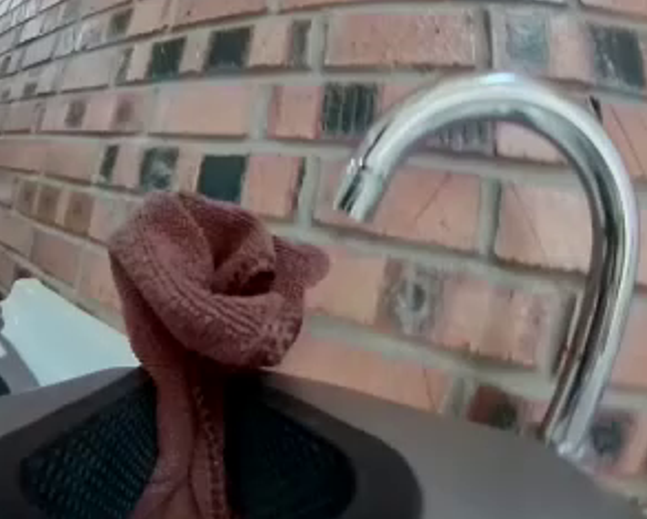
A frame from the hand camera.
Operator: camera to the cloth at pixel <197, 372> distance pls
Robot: About 94mm.
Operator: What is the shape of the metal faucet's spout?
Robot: A curved arch, like a hook
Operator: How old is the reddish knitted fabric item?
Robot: Its age cannot be determined from the photo.
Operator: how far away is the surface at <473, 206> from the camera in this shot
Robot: About 225mm.
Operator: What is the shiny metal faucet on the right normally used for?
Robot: Dispensing water
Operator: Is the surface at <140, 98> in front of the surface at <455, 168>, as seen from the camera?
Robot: No.
